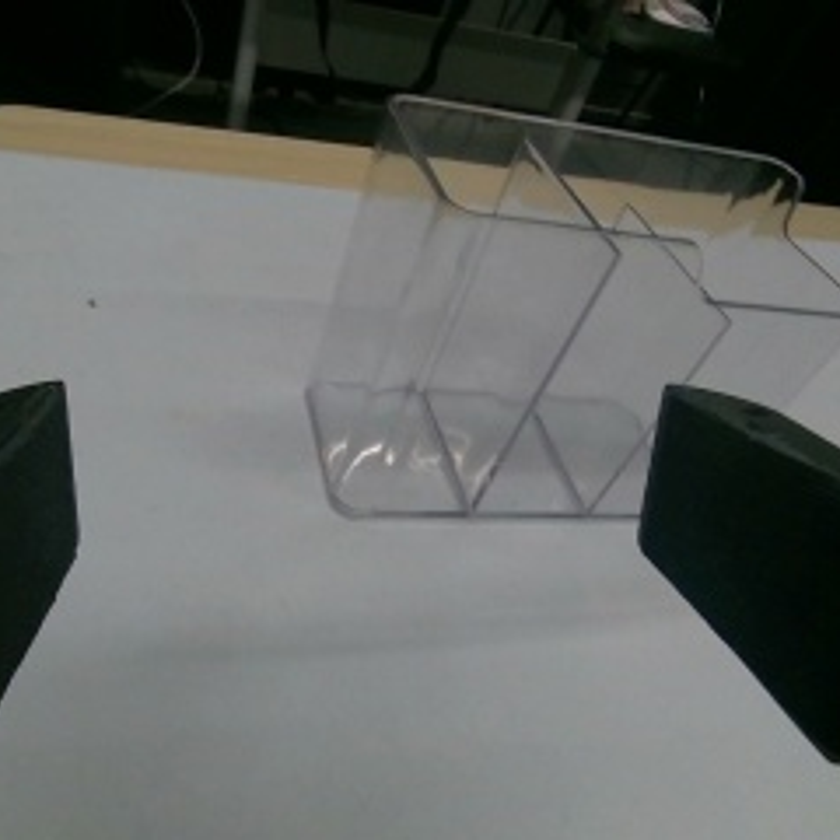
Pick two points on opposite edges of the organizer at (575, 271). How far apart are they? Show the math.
True size ~ 11.8 cm
Edge pixels: (557, 515), (622, 135)
Apparent size = sqrt((622 - 557)**2 + (515 - 135)**2) = 386 px
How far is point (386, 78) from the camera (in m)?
1.486
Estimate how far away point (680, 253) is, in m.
0.191
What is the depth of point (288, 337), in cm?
28.4
